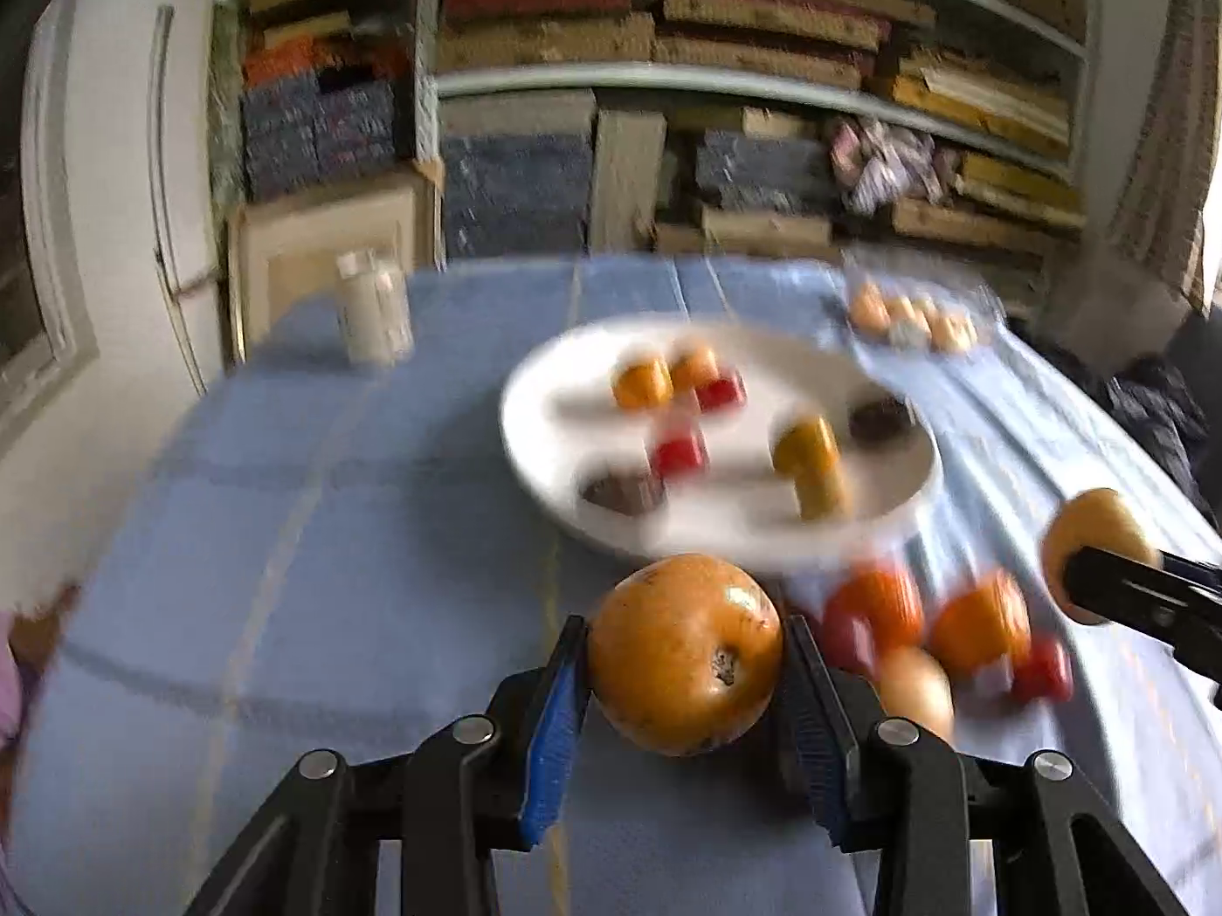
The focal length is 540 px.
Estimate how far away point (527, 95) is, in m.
0.998
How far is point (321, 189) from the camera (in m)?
0.977
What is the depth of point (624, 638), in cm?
9.7
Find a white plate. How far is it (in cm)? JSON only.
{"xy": [565, 429], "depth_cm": 31.4}
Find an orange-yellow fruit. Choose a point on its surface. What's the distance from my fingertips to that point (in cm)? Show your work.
Where the fingertips would meet: at (687, 633), depth ~ 13.1 cm
Orange-yellow fruit: at (686, 637), depth ~ 9.7 cm
Ahead = object depth - fingertip depth = 9.7 - 13.1 = -3.4 cm
Right of the fingertips ~ 0.0 cm
Down from the fingertips ~ -0.8 cm
Straight-line distance = sqrt(ahead**2 + right**2 + down**2) = sqrt((-3.4)**2 + 0.0**2 + (-0.8)**2) = 3.5 cm
